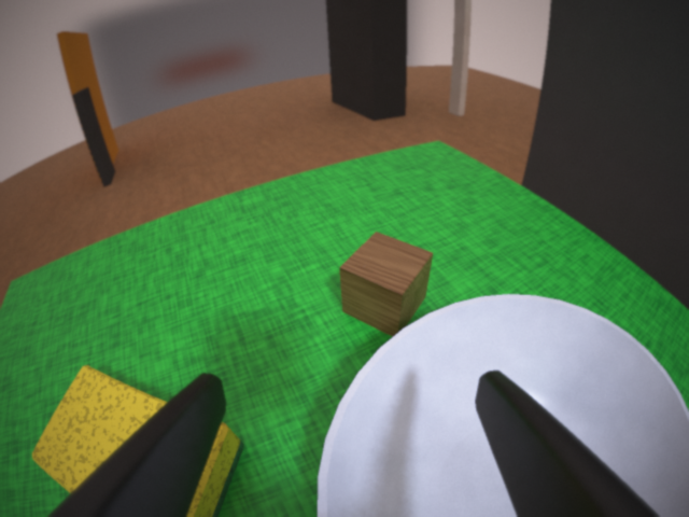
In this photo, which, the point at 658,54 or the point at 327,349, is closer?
the point at 327,349

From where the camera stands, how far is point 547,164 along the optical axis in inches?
21.57

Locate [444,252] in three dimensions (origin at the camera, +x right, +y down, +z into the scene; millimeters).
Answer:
(79, -5, 258)

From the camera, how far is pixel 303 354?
0.193 meters

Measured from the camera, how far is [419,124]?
2.323 metres

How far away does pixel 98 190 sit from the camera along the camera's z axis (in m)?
1.870

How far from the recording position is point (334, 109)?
2.701 m

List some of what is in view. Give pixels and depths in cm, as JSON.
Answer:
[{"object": "block", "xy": [384, 282], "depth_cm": 17.9}, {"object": "sponge", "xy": [108, 423], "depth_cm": 12.5}, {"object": "bowl", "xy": [436, 433], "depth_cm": 14.5}]

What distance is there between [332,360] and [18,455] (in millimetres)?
233

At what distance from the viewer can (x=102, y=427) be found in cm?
12.4

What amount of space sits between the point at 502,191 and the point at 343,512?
333mm

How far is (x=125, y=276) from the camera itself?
0.828 ft

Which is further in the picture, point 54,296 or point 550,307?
point 54,296

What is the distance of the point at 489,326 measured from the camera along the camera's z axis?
156 millimetres

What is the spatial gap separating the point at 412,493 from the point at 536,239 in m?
0.235

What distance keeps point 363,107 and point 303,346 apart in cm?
256.4

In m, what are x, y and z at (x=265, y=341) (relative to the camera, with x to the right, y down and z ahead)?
(-0.049, 0.052, 0.201)

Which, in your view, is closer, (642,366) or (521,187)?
(642,366)
